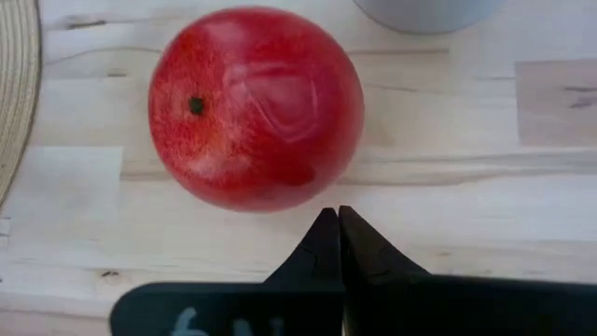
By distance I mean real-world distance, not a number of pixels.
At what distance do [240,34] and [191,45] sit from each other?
17 mm

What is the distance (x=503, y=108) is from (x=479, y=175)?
0.115ft

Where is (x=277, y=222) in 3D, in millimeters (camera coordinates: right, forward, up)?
(-12, 159, -28)

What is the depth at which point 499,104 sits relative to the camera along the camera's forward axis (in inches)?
5.86

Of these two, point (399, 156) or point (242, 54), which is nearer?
point (242, 54)

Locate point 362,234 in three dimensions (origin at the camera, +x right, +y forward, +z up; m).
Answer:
(0.017, 0.083, -0.018)

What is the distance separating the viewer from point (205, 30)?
9.8cm

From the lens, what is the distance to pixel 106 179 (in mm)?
179

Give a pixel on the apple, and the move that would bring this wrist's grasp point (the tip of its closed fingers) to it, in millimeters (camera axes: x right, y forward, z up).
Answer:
(256, 107), offset (-24, -18, 37)

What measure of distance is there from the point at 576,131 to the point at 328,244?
0.473 ft

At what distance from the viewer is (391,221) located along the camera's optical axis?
0.150m

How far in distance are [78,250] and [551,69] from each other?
27.2 cm

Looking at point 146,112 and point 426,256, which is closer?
point 426,256

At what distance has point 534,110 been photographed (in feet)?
0.478

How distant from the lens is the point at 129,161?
17.8 cm

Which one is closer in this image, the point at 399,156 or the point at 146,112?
the point at 399,156

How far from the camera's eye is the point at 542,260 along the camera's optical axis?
137 millimetres

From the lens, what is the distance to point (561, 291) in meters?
0.036
